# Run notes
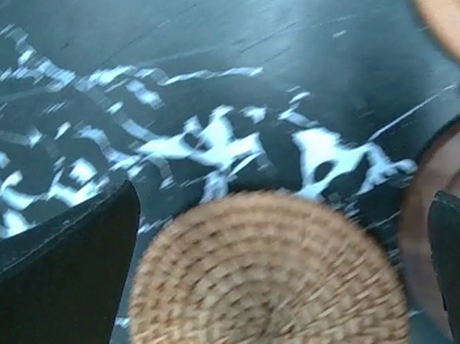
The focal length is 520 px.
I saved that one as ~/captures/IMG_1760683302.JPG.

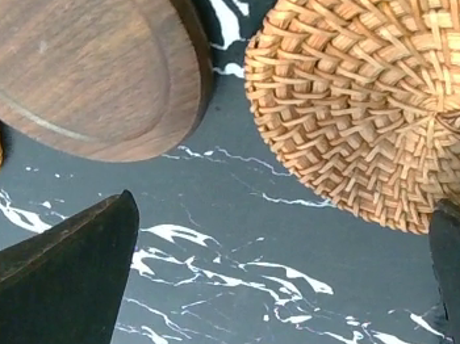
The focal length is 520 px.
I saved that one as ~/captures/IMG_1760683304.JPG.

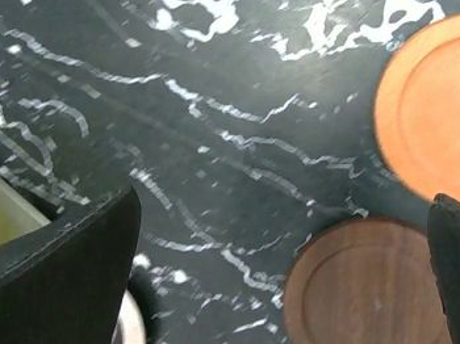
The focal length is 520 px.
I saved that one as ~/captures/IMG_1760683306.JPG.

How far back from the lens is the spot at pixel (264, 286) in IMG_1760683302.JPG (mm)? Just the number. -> 175
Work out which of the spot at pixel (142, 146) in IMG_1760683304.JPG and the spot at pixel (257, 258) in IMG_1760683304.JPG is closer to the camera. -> spot at pixel (142, 146) in IMG_1760683304.JPG
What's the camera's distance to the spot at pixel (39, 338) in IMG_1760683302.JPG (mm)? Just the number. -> 99
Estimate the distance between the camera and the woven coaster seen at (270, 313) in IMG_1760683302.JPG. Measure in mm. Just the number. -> 177
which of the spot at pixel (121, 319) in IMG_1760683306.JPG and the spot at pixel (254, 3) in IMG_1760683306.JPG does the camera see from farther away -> spot at pixel (121, 319) in IMG_1760683306.JPG
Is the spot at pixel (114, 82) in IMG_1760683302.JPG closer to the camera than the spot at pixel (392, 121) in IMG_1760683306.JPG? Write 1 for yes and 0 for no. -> 1
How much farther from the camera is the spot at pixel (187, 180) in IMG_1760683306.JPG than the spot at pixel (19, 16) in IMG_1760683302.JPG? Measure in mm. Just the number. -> 92
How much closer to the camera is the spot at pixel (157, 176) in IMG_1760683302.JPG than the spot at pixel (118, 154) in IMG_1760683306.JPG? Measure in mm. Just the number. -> 93
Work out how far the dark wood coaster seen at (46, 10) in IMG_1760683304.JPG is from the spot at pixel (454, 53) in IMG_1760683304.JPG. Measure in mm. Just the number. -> 102
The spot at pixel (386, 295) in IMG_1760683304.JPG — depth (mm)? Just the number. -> 197
